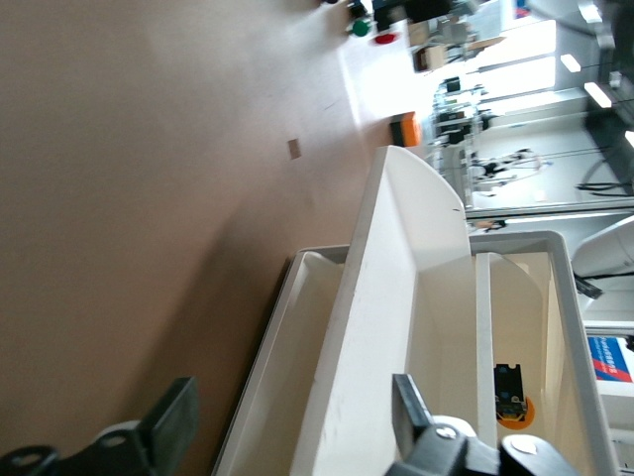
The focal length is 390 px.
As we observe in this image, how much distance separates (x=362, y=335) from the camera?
0.817ft

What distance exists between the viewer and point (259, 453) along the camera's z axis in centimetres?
34.9

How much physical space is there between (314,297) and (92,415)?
277 millimetres

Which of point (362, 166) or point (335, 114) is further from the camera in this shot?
point (362, 166)

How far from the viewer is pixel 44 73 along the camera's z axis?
0.218 metres

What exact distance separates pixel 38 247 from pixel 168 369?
0.127 metres

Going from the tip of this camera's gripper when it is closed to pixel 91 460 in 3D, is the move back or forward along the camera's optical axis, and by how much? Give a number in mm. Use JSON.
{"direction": "back", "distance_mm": 61}

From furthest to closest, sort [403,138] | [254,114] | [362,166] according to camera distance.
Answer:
[403,138]
[362,166]
[254,114]

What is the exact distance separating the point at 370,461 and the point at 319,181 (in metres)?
0.391

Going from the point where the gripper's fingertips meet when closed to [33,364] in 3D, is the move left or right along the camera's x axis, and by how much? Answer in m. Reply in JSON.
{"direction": "left", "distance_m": 0.143}

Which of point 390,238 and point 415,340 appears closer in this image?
point 390,238

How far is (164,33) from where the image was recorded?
0.305 m

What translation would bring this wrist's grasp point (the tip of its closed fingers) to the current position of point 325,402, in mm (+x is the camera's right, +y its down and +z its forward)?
(13, 22, 38)

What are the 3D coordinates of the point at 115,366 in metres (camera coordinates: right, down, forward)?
(-0.132, 0.080, 0.246)

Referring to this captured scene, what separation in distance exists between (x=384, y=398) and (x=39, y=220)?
0.828ft

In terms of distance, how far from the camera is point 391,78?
1.077 metres

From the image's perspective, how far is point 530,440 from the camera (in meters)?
0.100

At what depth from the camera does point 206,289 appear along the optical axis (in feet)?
1.081

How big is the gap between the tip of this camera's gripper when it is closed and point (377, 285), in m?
0.134

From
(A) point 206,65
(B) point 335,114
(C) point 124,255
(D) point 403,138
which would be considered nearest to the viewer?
(C) point 124,255

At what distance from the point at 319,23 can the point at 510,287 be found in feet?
1.605

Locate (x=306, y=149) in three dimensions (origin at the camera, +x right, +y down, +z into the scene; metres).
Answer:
(-0.019, -0.129, 0.532)

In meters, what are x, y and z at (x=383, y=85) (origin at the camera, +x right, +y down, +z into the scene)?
(0.164, -0.402, 0.982)

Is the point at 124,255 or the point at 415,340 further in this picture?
the point at 415,340

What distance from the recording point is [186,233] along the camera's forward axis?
31.3cm

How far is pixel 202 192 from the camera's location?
13.09 inches

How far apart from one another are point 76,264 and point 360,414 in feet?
0.640
